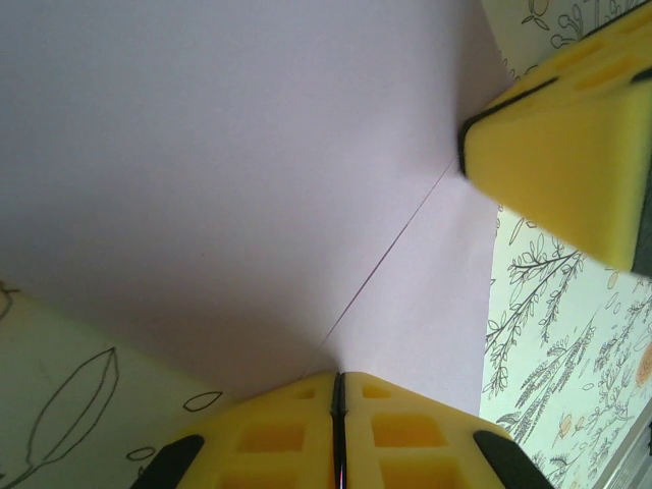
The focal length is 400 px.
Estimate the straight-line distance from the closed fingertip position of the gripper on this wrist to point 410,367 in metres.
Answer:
0.025

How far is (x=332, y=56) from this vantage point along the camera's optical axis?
2.79 inches

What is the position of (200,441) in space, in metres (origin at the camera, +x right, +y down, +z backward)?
(-0.020, 0.031, -0.062)

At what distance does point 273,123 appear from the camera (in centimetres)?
6.8

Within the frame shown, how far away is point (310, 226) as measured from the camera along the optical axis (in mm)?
78

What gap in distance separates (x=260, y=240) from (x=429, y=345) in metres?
0.063

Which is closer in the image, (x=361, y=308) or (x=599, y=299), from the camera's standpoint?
(x=361, y=308)

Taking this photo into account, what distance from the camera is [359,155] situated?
3.15 inches

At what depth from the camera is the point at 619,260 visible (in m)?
0.072

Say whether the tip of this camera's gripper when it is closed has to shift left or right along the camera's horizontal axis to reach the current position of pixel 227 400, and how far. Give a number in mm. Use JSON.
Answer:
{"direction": "left", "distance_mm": 22}

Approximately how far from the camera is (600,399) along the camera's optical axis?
21.4 cm

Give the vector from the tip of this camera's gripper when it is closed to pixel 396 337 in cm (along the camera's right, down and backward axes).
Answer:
(1.5, -1.1, -0.8)

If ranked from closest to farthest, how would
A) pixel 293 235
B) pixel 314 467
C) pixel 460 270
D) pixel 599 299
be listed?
pixel 314 467 < pixel 293 235 < pixel 460 270 < pixel 599 299

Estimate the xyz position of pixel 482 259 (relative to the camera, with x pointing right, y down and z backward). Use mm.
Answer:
(44, 4, -114)

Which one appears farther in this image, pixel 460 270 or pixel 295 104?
pixel 460 270

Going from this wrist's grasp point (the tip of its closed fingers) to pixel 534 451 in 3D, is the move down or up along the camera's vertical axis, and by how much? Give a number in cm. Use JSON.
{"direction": "down", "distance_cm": 6.0}

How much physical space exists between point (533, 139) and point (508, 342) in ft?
0.278

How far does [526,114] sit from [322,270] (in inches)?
1.99

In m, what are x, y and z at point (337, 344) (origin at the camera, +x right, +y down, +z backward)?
(0.002, 0.023, -0.091)

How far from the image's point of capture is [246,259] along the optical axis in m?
0.072

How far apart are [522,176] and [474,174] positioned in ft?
0.045

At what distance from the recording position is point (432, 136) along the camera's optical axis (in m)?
0.090

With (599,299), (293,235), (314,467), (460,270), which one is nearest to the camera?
(314,467)

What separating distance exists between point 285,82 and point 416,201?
41mm

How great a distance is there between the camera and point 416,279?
0.328 feet

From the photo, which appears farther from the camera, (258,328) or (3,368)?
(258,328)

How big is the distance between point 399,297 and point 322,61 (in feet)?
0.187
